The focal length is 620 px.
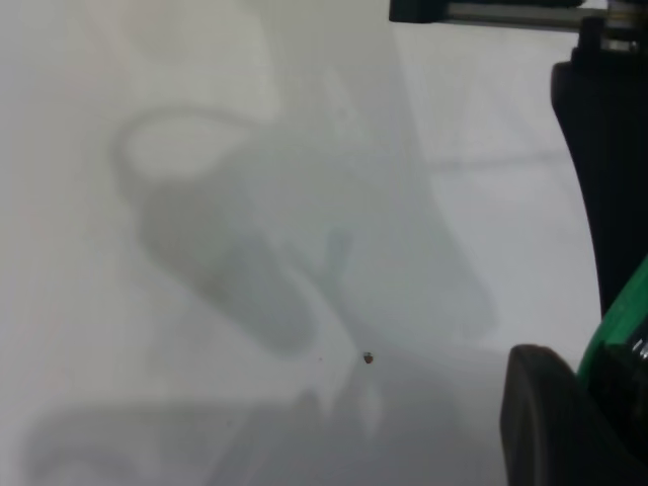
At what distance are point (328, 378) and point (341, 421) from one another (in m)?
0.017

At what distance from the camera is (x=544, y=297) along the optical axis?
10.54 inches

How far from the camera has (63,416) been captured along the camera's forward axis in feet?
0.684

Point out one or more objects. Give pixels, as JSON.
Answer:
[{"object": "green strip", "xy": [620, 329]}]

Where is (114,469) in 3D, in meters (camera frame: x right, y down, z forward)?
(-0.072, 0.073, 0.208)

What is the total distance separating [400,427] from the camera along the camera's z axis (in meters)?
0.238

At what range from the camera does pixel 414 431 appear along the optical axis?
0.785 feet

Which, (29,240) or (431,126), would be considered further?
(431,126)

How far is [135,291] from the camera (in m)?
0.226

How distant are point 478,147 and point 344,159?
64 millimetres

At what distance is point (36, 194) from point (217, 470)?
11.8cm

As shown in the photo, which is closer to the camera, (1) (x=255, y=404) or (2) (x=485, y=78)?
(1) (x=255, y=404)

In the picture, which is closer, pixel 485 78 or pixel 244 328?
pixel 244 328

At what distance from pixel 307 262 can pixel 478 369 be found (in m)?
0.081

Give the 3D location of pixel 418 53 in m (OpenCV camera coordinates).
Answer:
(0.040, -0.091, 0.286)

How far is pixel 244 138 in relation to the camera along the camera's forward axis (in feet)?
0.830

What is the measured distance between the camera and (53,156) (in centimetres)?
23.2

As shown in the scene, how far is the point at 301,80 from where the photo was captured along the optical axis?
26.7cm
